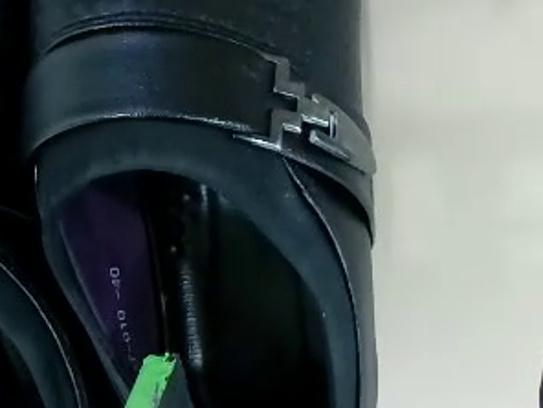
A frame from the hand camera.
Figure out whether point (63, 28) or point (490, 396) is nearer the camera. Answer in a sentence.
Point (63, 28) is closest.
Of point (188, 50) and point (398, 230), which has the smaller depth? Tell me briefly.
point (188, 50)
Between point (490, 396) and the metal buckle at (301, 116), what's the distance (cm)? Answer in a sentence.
It comes to 16.1 centimetres.
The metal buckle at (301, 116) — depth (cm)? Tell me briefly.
14.5 centimetres from the camera.
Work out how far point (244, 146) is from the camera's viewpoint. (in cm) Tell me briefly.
Maybe 13.6 centimetres.
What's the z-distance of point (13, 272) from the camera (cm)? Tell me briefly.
About 15.5 centimetres.
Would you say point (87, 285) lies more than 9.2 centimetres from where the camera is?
yes
